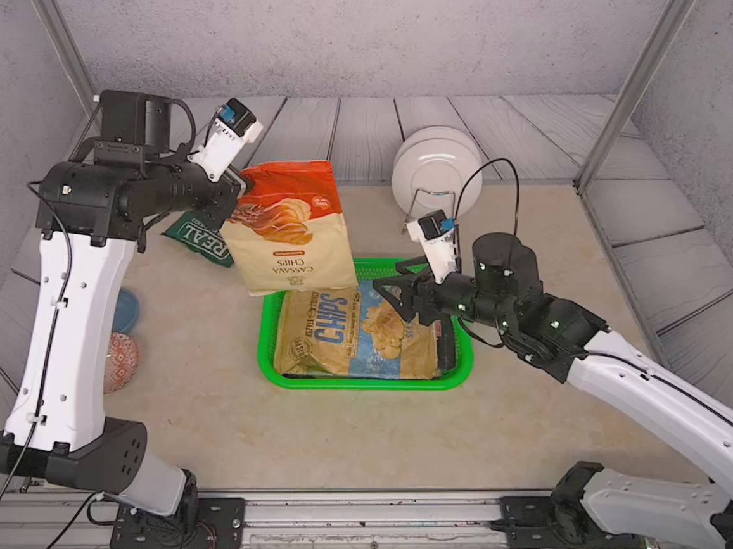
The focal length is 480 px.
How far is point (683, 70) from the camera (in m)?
0.923
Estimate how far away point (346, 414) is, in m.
0.865
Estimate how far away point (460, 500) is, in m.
0.780
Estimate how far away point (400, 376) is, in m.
0.802
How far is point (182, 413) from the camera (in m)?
0.867
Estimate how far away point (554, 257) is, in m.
1.084
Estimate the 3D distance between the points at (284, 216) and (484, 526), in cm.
58.3
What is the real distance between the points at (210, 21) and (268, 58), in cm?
13.5
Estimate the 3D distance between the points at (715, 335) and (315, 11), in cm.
94.6
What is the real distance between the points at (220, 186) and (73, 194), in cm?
17.5
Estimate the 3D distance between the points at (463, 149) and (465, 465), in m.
0.618
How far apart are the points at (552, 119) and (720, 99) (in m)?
0.332
